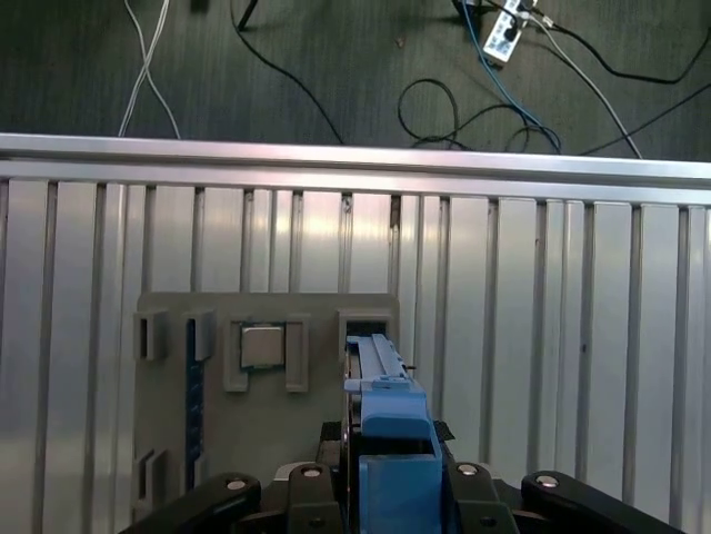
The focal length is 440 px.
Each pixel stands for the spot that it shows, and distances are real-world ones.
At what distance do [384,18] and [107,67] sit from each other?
777 mm

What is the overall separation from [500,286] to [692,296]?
16.1 cm

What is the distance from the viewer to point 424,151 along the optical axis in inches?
14.09

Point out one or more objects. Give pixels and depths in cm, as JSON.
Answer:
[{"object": "disk", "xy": [388, 428], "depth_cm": 12.3}]

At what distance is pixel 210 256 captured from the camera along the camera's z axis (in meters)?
0.357

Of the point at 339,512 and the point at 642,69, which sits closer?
the point at 339,512

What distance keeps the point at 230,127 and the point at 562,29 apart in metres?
0.967

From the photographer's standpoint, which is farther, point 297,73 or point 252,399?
point 297,73

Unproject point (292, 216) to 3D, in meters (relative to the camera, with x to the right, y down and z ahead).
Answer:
(-0.049, -0.046, 0.362)

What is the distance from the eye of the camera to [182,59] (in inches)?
47.32

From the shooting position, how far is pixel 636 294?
364 mm

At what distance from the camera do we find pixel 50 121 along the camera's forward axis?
3.921 ft

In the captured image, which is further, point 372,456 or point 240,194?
point 240,194

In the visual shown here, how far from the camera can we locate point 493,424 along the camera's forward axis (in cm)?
35.8

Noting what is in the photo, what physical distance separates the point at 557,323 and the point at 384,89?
1.008 m

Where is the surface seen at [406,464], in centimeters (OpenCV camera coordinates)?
(1.4, 5.0, 11.5)

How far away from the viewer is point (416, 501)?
114mm

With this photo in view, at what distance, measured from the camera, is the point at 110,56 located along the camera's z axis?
1.202 meters
